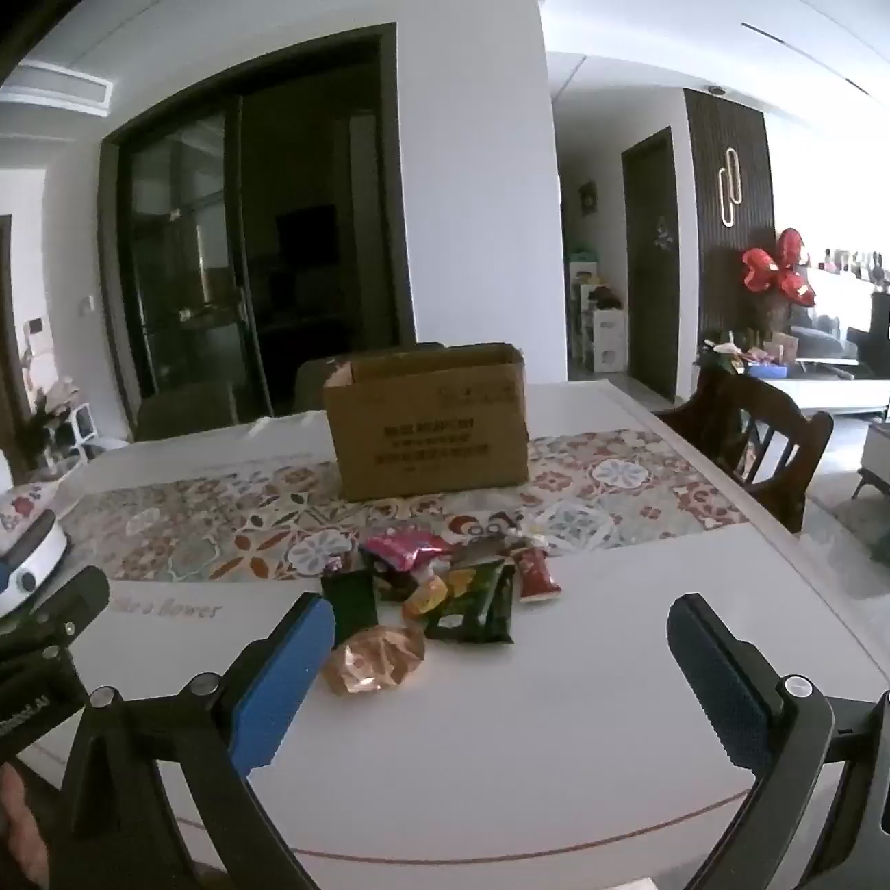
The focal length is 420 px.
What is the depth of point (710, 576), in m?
0.35
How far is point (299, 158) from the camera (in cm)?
130.0
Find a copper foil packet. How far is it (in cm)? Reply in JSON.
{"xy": [378, 656], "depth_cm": 26.2}
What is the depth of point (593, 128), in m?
2.72
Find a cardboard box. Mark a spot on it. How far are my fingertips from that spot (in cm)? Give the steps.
Where the fingertips would meet: pixel (504, 588), depth ≈ 12.9 cm
Cardboard box: pixel (439, 418), depth ≈ 47.1 cm
Ahead = object depth - fingertip depth = 47.1 - 12.9 = 34.2 cm
Right of the fingertips ≈ -7.1 cm
Down from the fingertips ≈ -9.6 cm
Distance = √(ahead² + right² + down²) = √(34.2² + (-7.1)² + (-9.6)²) = 36.2 cm
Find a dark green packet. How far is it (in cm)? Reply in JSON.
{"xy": [348, 591], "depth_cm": 35.4}
